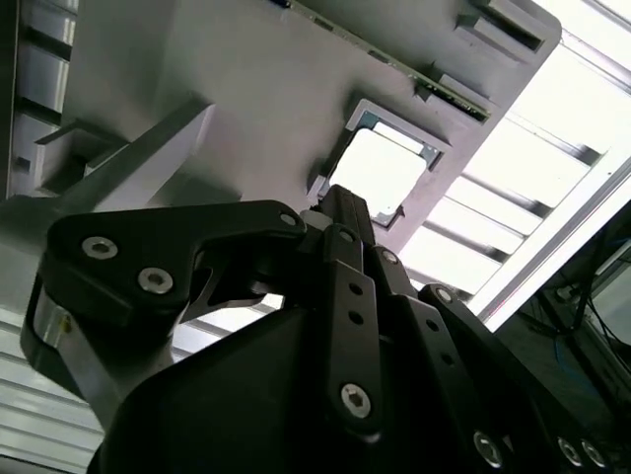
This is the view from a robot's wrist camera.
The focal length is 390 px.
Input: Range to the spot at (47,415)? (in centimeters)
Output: About 38 cm.
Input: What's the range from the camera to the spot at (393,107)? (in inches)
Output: Somewhere near 8 in.
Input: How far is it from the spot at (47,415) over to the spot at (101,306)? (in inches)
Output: ~17 in
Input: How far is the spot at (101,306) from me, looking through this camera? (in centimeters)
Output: I'd estimate 7 cm.
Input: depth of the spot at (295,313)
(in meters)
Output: About 0.09 m.
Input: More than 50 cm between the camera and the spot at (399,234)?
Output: No.
